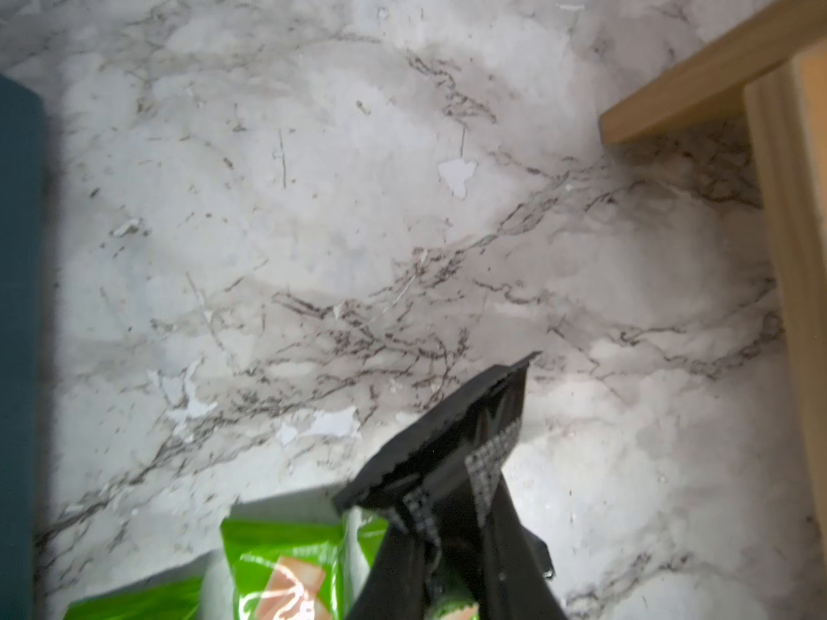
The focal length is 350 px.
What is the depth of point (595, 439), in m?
0.153
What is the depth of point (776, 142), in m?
0.084
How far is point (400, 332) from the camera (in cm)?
14.2
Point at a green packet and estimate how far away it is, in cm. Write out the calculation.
Pixel: (284, 558)
Endpoints: (230, 569), (342, 569)
Size in pixels = 342 - 230 = 112 px
Real size: about 4.0 cm
Distance = focal length * real size / size in pixels = 350 * 4.0 / 112 = 12.5 cm
